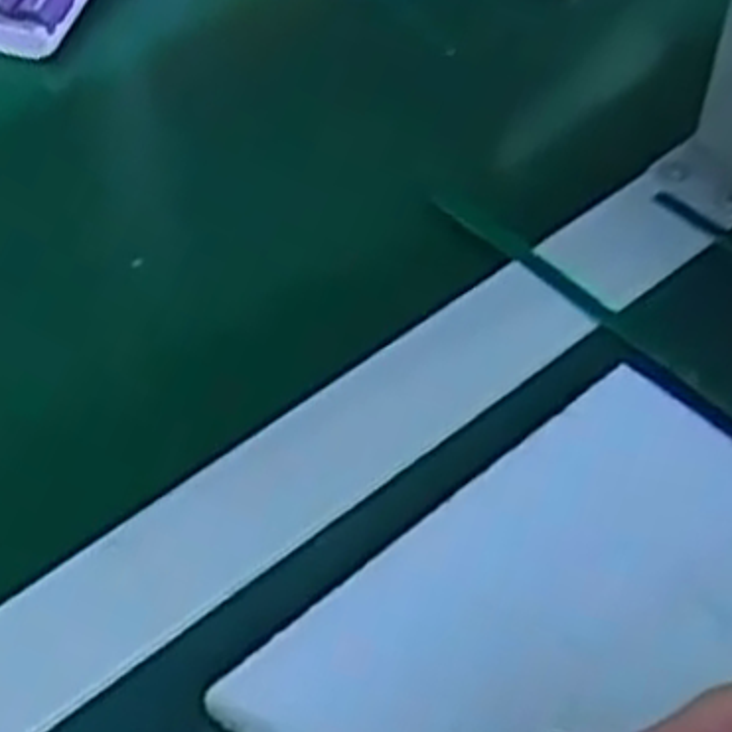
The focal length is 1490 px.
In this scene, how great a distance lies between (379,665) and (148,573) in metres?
0.076

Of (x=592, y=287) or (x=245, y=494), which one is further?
(x=592, y=287)

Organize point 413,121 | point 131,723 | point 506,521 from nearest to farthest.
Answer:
point 131,723, point 506,521, point 413,121

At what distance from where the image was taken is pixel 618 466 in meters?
0.459

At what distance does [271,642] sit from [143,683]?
0.125ft

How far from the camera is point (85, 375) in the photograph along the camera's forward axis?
59.1cm

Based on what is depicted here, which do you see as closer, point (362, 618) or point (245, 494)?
point (362, 618)

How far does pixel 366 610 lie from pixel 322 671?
0.023 m

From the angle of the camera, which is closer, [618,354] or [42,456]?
[618,354]

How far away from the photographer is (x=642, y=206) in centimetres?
56.0

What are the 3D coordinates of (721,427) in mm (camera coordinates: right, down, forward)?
(110, 19, 474)

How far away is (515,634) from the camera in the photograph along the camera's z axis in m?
0.423

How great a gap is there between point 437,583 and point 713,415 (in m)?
0.114

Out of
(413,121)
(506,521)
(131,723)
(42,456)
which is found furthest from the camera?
(413,121)

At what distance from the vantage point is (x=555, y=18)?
1125 mm

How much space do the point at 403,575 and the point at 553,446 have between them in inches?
2.64

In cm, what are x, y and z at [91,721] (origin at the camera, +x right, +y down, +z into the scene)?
(-7.4, 9.7, 40.1)

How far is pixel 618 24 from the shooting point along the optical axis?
1181mm

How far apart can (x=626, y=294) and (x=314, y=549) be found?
0.154 m

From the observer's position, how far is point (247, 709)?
15.58 inches

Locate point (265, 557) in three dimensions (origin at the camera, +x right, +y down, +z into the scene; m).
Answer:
(-0.030, 0.058, 0.447)

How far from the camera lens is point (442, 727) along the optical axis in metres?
0.403

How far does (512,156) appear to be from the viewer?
1394 mm
